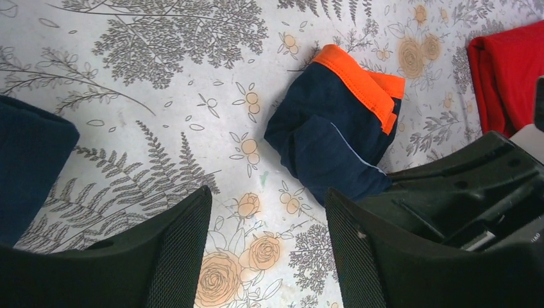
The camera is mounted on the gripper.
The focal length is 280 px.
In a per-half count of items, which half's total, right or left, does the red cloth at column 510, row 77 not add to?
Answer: left
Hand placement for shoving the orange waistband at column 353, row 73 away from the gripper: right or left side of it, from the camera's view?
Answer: left
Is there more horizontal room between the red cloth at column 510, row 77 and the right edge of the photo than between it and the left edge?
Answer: no
